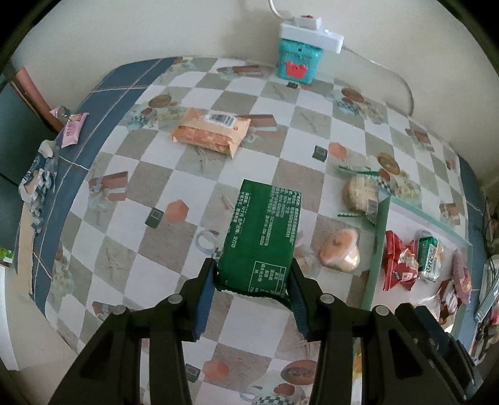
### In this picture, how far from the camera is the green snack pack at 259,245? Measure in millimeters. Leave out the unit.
113

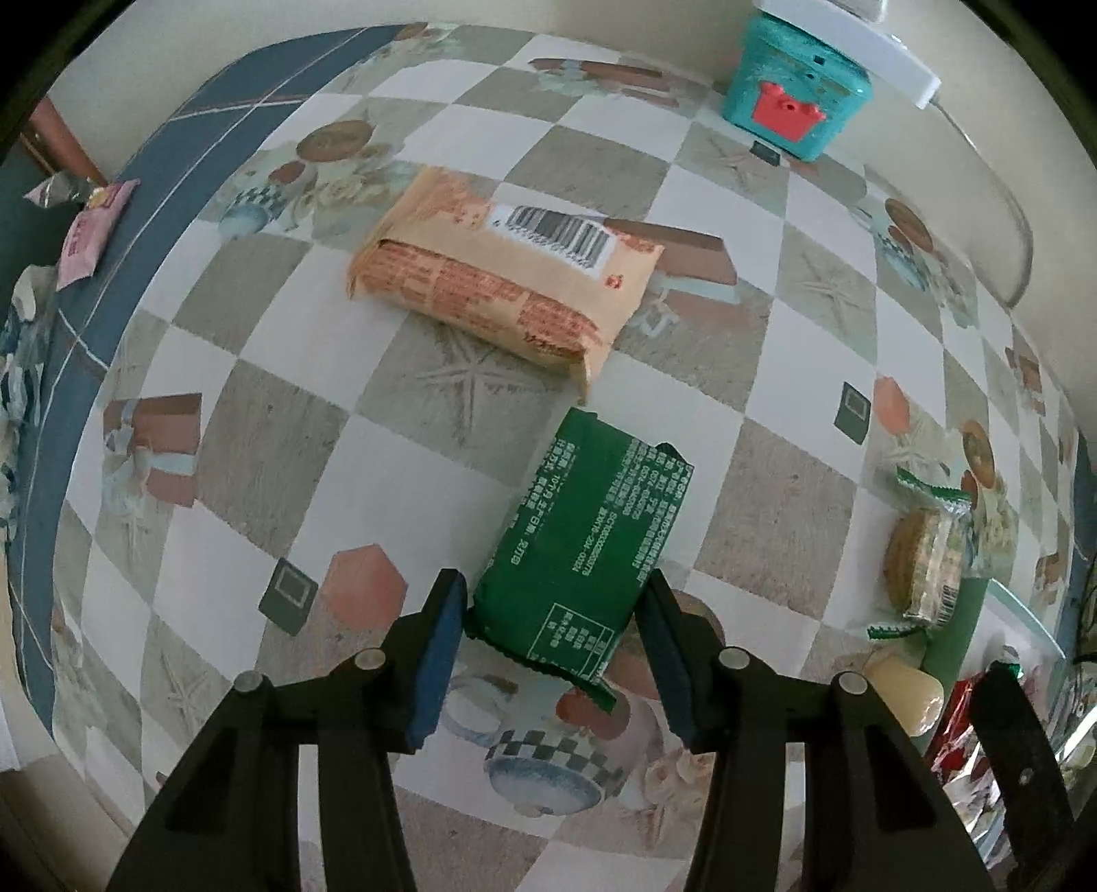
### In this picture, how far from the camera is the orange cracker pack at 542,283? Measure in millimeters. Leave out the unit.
122

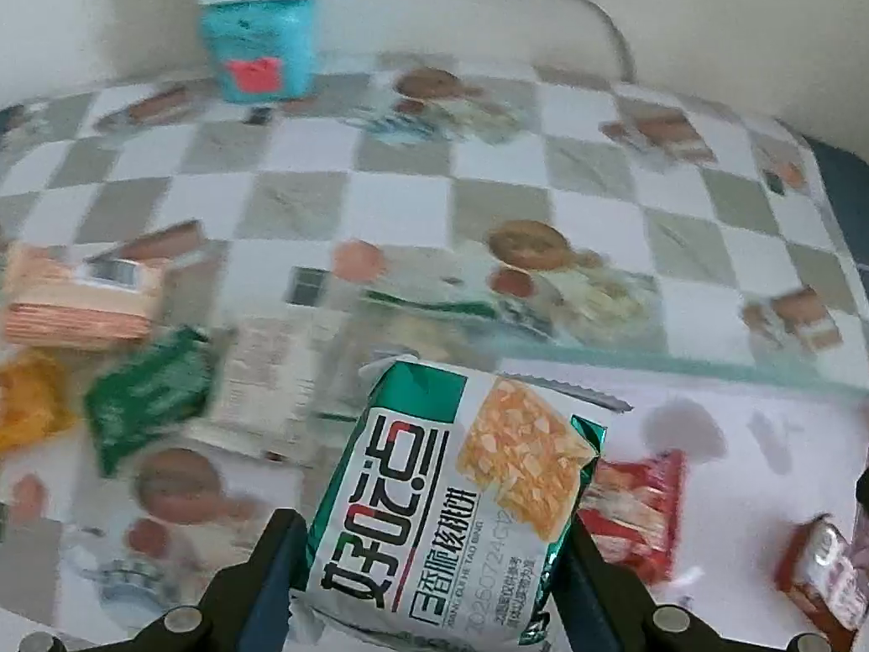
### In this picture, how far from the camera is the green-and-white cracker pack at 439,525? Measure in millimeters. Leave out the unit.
96

